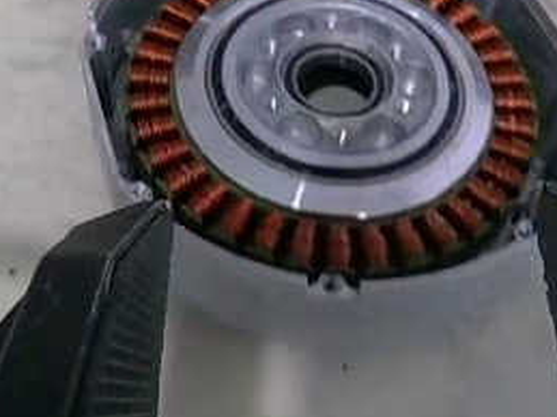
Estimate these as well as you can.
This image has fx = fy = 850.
The spot at pixel (149, 190) appears at a camera distance of 12.3 centimetres.
The spot at pixel (132, 89) lies at roughly 13.3 centimetres from the camera.
The spot at pixel (502, 50) appears at a camera distance of 14.1 centimetres.
Measured in 3D, the distance from the spot at pixel (502, 50) to the spot at pixel (149, 190) is 6.4 centimetres.
